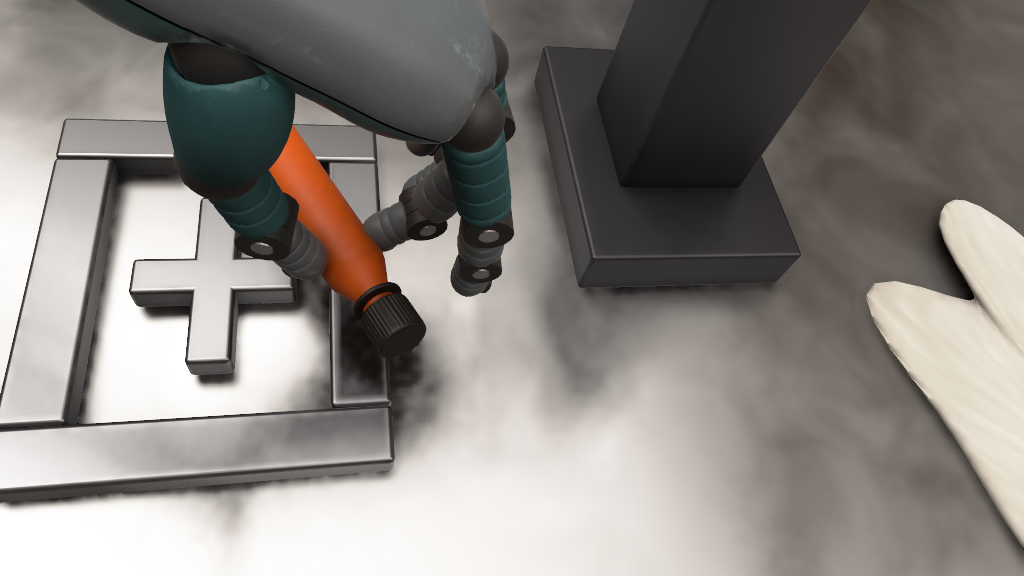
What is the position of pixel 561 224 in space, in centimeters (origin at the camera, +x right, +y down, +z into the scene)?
(2.3, -3.0, 33.6)

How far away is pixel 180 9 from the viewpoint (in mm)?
135

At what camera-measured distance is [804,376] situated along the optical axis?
317 millimetres

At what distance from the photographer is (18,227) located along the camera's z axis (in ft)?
0.936

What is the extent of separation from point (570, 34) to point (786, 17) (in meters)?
0.180

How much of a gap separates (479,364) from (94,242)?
15.6 centimetres

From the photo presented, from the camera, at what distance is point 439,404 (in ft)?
0.915

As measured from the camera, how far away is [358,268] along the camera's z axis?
0.790 ft

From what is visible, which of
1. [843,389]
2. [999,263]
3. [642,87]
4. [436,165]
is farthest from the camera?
[999,263]

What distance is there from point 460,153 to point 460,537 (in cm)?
14.3

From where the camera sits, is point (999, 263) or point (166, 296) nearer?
point (166, 296)

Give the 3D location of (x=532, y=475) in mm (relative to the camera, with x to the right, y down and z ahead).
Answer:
(8, 71, 271)

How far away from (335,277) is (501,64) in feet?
0.319

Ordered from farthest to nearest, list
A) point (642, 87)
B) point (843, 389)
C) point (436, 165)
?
point (843, 389) → point (642, 87) → point (436, 165)

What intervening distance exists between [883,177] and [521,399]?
9.91 inches

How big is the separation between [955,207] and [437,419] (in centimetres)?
29.6

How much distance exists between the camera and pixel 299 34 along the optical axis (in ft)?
0.471

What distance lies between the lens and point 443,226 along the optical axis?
0.822 ft

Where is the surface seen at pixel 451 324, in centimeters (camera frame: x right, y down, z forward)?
(-2.5, 1.5, 29.8)

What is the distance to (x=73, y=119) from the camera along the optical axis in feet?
0.992

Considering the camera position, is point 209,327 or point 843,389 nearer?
point 209,327

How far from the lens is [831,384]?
0.317 meters

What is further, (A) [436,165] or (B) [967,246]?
(B) [967,246]
